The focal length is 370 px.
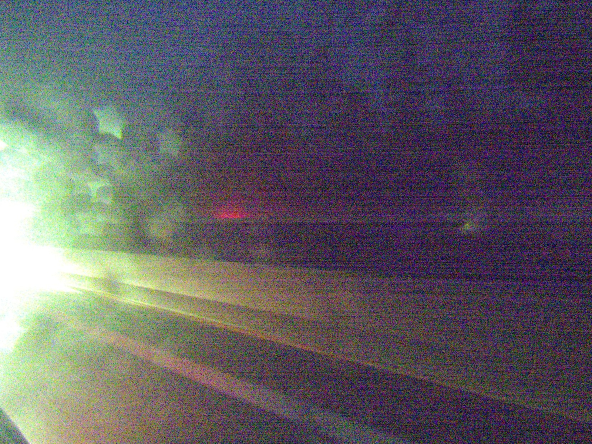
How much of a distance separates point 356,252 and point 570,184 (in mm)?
34175

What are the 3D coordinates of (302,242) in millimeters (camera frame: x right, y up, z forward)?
(95, -322, 6133)

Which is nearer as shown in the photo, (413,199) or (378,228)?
(378,228)

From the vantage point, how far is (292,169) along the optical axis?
42.5 m

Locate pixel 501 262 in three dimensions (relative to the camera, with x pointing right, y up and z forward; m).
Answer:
(2.17, -0.41, 4.02)

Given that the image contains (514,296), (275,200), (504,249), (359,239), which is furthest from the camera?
(275,200)

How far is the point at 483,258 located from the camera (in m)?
4.21

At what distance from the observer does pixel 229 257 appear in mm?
6064

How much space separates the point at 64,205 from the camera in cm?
7240

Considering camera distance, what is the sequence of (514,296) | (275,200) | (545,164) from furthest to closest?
1. (275,200)
2. (545,164)
3. (514,296)

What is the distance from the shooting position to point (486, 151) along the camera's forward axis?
3465 centimetres

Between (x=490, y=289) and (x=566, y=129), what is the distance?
35.4m

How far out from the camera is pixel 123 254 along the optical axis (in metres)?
7.61

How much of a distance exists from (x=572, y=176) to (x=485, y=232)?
28.1 m

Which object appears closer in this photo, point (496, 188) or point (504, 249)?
point (504, 249)

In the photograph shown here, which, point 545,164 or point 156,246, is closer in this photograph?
point 156,246

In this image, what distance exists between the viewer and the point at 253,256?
5729 mm

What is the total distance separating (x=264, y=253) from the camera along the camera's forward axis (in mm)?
5731

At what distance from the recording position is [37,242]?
11695mm

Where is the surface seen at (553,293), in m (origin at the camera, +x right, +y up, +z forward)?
(2.11, -0.57, 3.14)

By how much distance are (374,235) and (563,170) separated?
3368 centimetres

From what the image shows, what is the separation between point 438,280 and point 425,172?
32.6 m

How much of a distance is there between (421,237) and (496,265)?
1.29 meters
